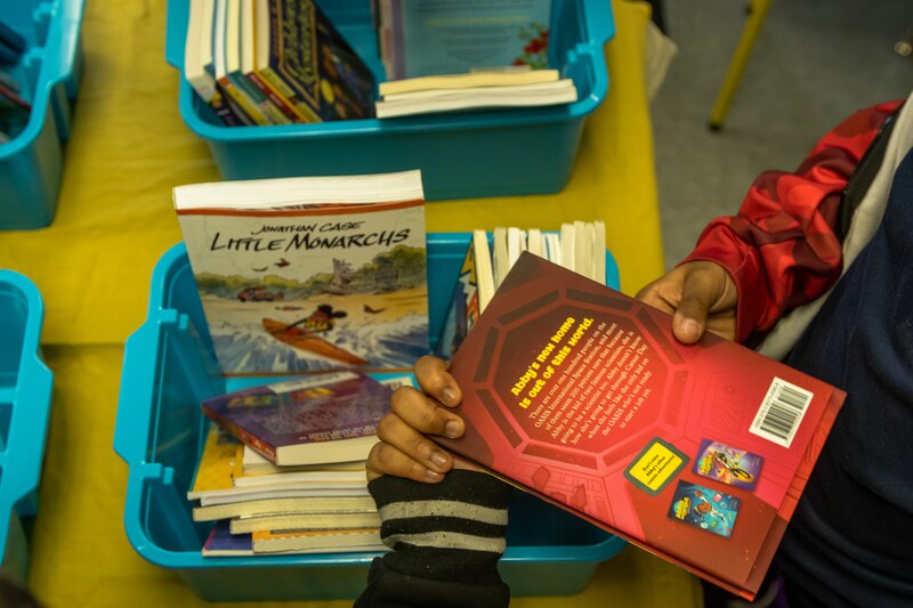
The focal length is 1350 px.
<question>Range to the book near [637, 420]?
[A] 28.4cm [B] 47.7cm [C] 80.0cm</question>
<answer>C</answer>
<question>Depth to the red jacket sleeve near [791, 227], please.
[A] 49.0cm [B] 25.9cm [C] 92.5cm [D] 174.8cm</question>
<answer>C</answer>
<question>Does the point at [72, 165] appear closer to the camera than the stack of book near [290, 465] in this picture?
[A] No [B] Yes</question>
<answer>A</answer>
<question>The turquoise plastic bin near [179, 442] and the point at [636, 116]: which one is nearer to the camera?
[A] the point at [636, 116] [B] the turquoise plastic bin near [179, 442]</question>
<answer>B</answer>
